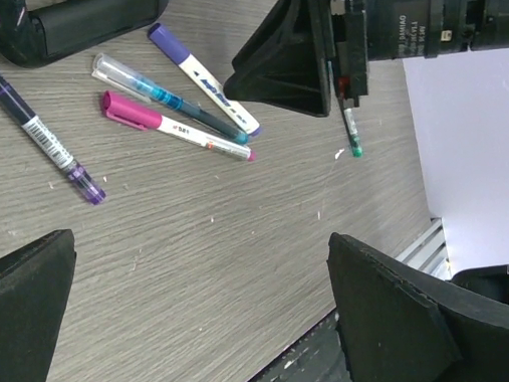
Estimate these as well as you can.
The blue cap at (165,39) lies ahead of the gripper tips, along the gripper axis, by 18.8 cm.
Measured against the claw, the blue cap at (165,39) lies left.
